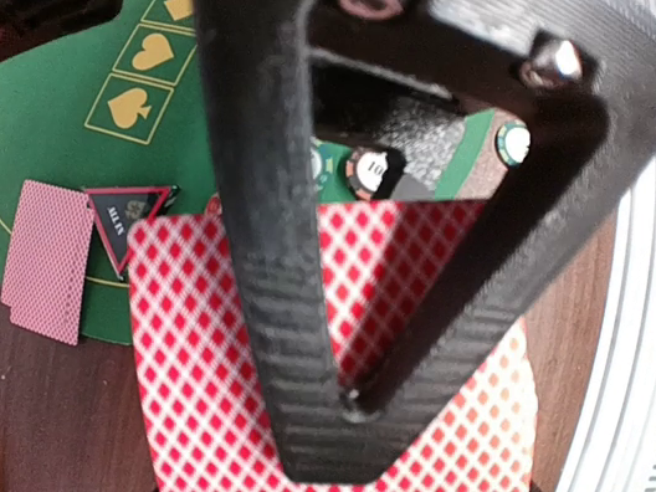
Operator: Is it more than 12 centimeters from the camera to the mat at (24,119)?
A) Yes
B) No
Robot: A) Yes
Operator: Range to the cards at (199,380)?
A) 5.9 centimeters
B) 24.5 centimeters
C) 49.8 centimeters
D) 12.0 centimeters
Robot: A) 5.9 centimeters
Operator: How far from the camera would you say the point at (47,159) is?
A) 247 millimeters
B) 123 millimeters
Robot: A) 247 millimeters
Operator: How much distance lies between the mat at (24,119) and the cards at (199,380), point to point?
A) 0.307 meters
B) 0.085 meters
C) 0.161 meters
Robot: A) 0.307 meters
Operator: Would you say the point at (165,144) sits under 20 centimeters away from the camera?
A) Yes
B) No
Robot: B) No
